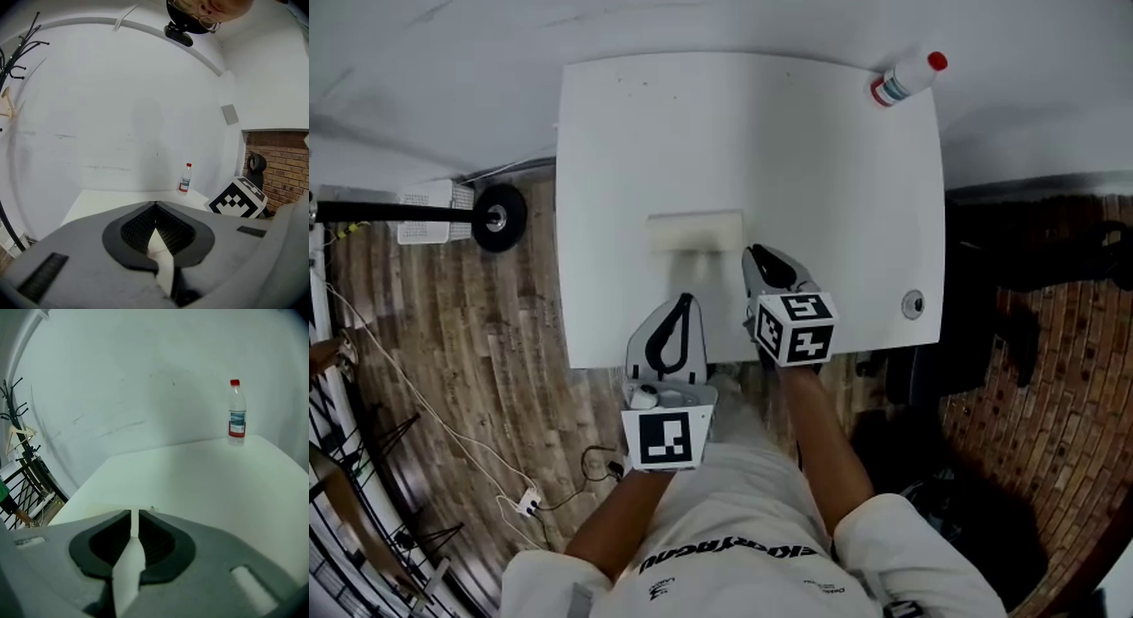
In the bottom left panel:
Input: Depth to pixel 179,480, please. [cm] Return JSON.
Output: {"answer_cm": 29.1}
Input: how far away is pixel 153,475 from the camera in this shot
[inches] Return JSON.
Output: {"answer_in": 13.1}
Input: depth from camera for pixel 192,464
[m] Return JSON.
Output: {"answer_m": 0.331}
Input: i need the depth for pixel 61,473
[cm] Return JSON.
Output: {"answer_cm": 81.2}
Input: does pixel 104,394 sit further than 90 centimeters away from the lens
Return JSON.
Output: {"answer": false}
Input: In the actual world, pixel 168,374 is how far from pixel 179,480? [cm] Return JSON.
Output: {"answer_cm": 40.4}
